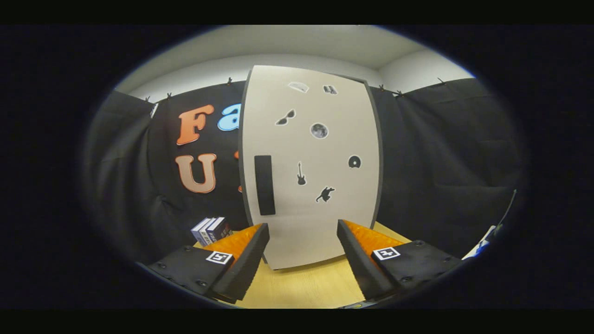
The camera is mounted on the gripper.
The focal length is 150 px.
Operator: Estimate the distance between the camera and the cabinet door at pixel x=320, y=152. No need to be exact.
Robot: approx. 34 cm
Operator: Distance from the wooden tabletop at pixel x=306, y=285 to the cabinet door at pixel x=320, y=152? No need to be exact.
Robot: approx. 48 cm
Operator: please estimate depth for pixel x=214, y=187
No need to be exact.
Robot: approx. 75 cm
Operator: From the camera, how far is the wooden tabletop at pixel x=306, y=285? No need to be exact.
Robot: approx. 37 cm
Operator: Of the two, pixel x=415, y=219 and pixel x=284, y=275, which is closest to the camera?
Robot: pixel x=284, y=275
Operator: Determine the additional camera distance of pixel x=414, y=105 over pixel x=182, y=192. No need to be exact.
Robot: approx. 22 cm
Operator: What distance is pixel x=265, y=278 from the camera at? No need to be exact.
Robot: approx. 39 cm
